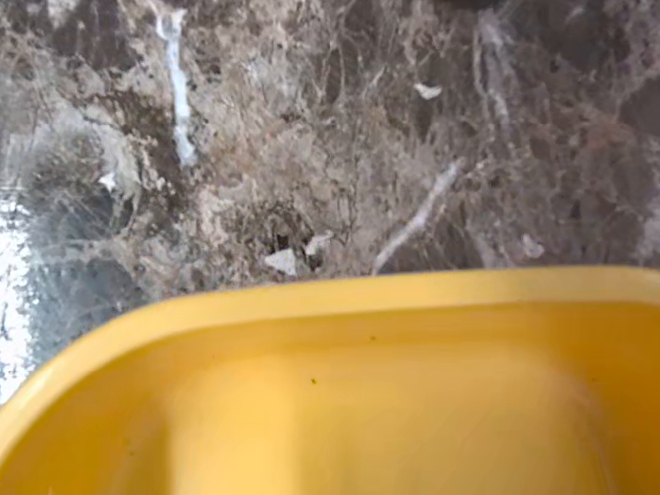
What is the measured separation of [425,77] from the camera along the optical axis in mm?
190

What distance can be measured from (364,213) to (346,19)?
0.171 ft

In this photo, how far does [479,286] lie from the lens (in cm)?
11.2

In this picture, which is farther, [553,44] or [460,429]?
[553,44]

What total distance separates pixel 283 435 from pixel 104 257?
6.4cm

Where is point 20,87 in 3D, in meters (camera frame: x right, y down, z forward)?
(-0.085, -0.041, 0.178)

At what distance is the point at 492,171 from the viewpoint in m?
0.188

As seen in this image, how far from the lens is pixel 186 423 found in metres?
0.168

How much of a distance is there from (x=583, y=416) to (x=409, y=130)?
83 millimetres

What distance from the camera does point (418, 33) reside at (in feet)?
0.628

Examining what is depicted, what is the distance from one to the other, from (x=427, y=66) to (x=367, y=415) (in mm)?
91

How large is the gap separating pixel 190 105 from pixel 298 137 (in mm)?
31

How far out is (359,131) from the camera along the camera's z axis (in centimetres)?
18.7

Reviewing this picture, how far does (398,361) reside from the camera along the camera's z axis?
0.173 metres

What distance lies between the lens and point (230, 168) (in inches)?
7.17

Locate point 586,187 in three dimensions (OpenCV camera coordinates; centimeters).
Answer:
(7.0, -1.6, 19.0)

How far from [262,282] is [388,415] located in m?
0.046

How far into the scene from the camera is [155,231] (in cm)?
17.8

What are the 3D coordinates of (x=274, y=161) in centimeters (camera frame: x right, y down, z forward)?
(-1.6, -2.2, 18.3)
